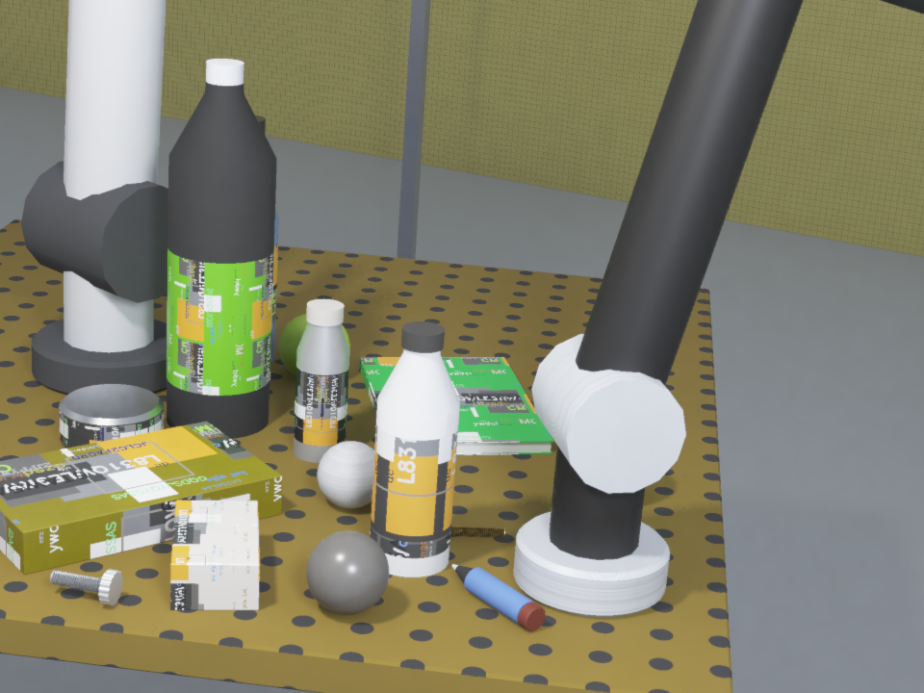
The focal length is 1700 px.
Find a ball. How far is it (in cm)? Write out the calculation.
Position in the image: (347, 474)
Opposite edges: (346, 442), (346, 507)
Span in pixels = 507 - 442 = 65 px
Real span ≈ 5.0 cm
Depth = focal length × real span / span in pixels = 1700 × 5.0 / 65 = 130.8 cm
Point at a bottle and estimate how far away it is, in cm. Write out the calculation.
Position in the image: (320, 381)
Opposite edges: (295, 379), (347, 382)
Span in pixels = √((347 - 295)² + (382 - 379)²) = 52 px
Real span ≈ 4.2 cm
Depth = focal length × real span / span in pixels = 1700 × 4.2 / 52 = 137.3 cm
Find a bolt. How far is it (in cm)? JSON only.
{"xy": [477, 532], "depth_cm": 128.4}
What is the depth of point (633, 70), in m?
4.710
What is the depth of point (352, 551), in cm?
114.2
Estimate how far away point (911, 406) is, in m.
3.441
